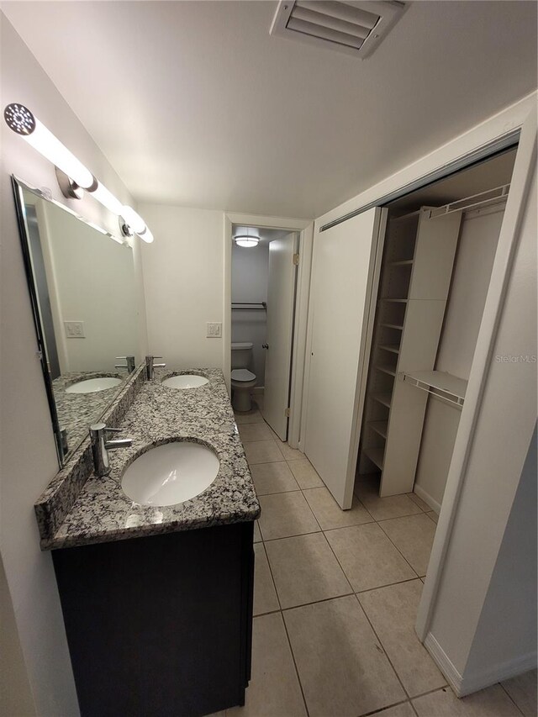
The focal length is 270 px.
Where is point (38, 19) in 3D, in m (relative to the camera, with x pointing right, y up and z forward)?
(-0.51, 0.75, 0.60)

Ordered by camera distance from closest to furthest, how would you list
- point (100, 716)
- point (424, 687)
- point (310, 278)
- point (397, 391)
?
point (100, 716), point (424, 687), point (397, 391), point (310, 278)

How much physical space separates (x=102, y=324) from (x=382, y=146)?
1389mm

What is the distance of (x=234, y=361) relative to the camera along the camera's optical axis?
3.76m

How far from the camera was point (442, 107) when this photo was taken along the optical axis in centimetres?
86

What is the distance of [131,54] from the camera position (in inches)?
27.3

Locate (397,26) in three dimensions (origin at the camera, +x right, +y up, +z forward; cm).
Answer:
(28, 73, 60)

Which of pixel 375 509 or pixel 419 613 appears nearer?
pixel 419 613

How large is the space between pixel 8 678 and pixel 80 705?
1.43 ft

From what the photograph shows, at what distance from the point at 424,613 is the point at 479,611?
0.33 metres

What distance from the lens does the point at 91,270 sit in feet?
3.58

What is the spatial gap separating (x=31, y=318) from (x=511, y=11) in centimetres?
125

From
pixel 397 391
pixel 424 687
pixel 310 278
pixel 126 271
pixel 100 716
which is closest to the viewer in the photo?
pixel 100 716

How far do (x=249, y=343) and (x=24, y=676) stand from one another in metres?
3.31

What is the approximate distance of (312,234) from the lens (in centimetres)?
226

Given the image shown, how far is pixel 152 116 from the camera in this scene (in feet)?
3.11

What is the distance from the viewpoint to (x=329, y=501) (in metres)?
2.00

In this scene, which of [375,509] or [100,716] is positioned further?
[375,509]

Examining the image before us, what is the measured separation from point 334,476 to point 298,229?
1.96 m

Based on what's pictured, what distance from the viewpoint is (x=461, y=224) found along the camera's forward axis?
1.73 m

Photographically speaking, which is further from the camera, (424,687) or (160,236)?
(160,236)

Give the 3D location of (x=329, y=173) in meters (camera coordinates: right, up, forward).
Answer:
(0.30, 0.92, 1.36)

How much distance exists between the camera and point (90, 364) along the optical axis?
1.07m
